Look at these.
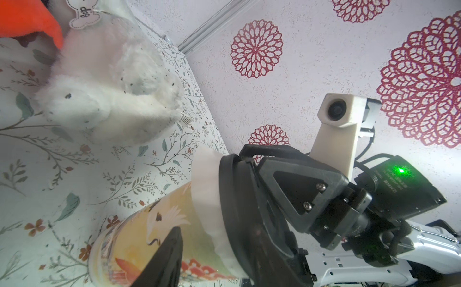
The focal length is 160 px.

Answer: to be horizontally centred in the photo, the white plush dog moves right.
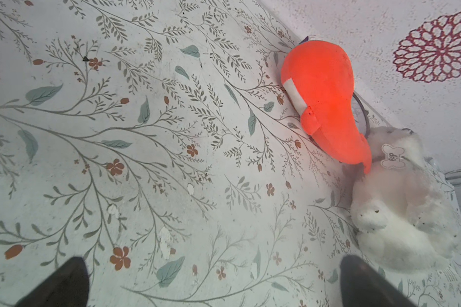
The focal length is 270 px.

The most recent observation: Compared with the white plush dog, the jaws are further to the left in the image.
